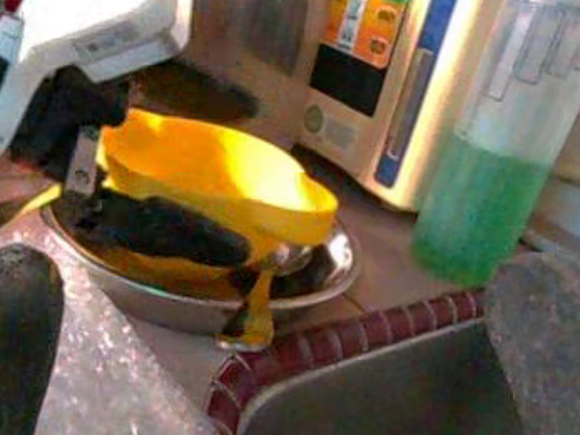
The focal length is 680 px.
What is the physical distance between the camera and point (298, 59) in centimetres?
49.7

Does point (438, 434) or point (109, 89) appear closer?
point (109, 89)

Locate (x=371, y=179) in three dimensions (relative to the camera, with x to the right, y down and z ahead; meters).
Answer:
(0.054, -0.025, 0.459)

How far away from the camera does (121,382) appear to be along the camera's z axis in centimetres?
22.7

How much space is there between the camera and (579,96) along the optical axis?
0.38m

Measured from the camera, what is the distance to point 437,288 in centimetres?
40.5

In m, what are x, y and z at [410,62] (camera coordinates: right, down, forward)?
(0.074, -0.096, 0.429)

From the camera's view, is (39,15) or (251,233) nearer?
(39,15)

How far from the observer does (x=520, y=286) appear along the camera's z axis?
3.80 inches

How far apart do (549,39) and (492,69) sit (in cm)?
3.3

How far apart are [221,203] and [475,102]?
0.18 metres

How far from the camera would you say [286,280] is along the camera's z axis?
1.029 ft

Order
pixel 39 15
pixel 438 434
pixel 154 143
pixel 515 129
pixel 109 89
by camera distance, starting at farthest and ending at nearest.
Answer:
pixel 438 434 > pixel 515 129 > pixel 154 143 > pixel 109 89 > pixel 39 15

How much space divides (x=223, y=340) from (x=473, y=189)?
0.18 m

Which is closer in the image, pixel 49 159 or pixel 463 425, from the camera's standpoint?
pixel 49 159

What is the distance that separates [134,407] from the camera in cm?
21.7

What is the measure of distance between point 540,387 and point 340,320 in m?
0.26

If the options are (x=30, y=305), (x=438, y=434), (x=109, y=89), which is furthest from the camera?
(x=438, y=434)

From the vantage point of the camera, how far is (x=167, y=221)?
28.2 centimetres

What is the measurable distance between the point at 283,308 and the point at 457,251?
0.526 ft

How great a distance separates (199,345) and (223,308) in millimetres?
21

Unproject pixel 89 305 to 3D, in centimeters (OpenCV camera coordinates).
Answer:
(-8.1, 3.5, 26.4)

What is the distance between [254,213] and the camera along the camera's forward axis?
292 millimetres
